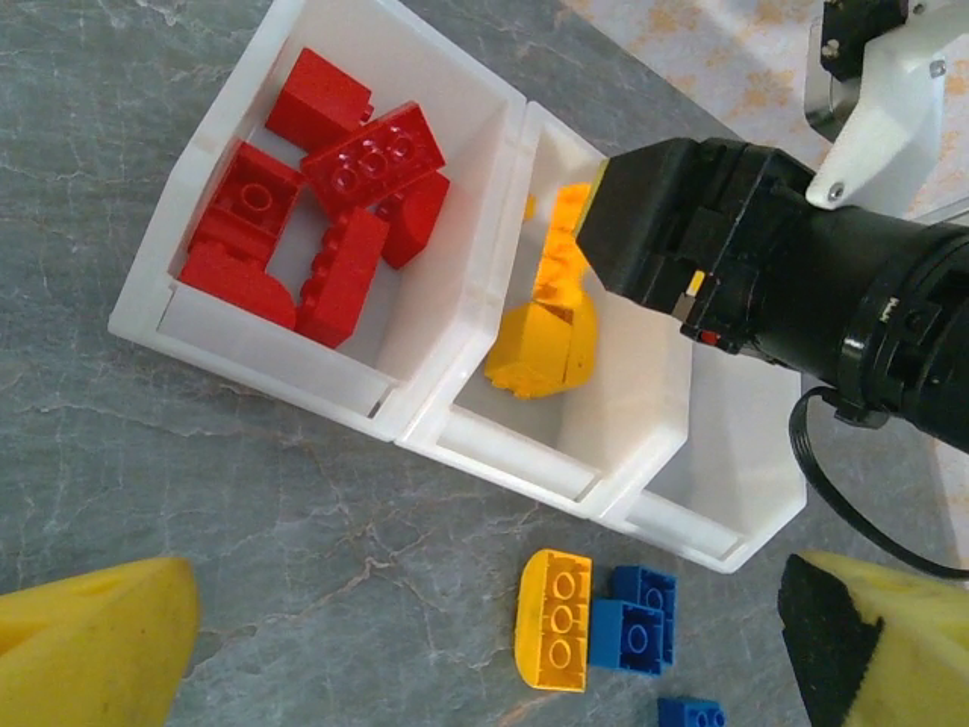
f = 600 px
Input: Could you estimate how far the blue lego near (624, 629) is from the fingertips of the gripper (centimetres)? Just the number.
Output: 23.9
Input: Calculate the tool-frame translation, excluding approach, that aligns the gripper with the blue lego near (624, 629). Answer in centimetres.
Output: right 7.1, down 17.8
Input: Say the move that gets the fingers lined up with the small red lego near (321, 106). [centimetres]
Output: left 8.0, up 6.0
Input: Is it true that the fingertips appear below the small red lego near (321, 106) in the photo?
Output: yes
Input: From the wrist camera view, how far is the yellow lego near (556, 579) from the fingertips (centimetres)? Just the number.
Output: 22.6
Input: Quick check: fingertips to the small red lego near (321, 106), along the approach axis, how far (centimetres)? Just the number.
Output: 24.1
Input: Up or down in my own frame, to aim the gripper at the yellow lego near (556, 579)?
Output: down
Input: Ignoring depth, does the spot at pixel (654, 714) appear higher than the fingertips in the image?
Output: no
